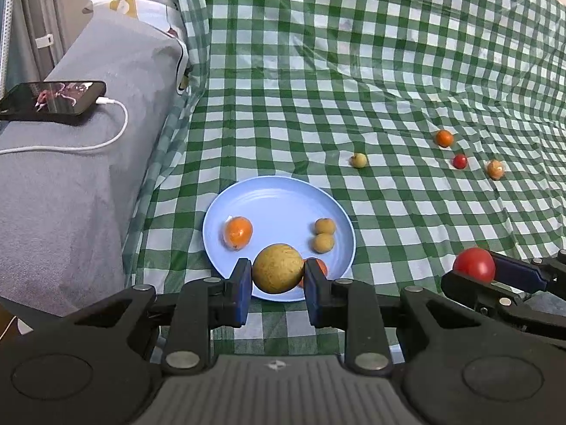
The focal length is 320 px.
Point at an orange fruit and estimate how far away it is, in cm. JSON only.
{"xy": [238, 228], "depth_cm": 38.8}
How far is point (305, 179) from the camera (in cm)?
51.2
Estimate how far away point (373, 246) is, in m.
0.430
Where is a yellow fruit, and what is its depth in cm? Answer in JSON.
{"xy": [277, 269], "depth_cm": 13.8}
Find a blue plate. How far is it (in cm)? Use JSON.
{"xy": [282, 209], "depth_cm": 44.9}
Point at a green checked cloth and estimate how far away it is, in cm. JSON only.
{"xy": [339, 33], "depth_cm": 68.1}
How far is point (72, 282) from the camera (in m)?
0.232
